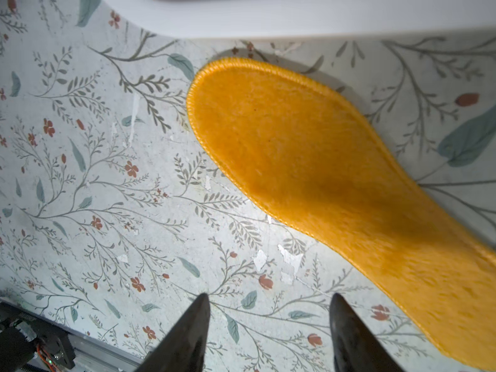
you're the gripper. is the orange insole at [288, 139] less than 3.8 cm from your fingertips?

No.

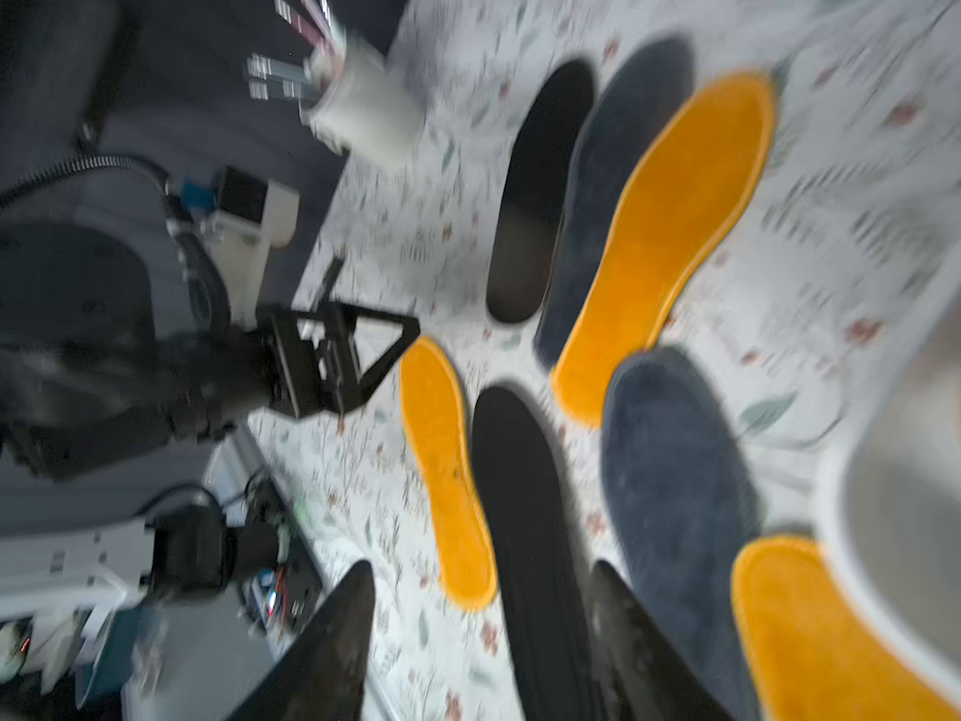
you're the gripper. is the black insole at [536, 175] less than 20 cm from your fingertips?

No.

